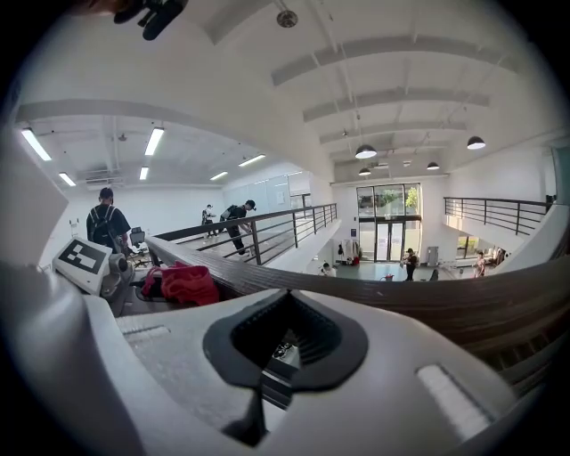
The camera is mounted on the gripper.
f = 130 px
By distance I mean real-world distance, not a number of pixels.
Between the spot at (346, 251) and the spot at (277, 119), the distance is 6.8 m.
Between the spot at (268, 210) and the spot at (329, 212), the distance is 2.8 m.
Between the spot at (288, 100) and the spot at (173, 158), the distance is 4.6 m.
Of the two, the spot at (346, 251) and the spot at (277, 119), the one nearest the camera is the spot at (277, 119).
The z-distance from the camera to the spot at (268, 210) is 5.5 m.
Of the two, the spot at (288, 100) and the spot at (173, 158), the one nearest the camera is the spot at (288, 100).
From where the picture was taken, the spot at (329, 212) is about 6.1 m away.
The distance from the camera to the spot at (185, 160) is 4.3 m.
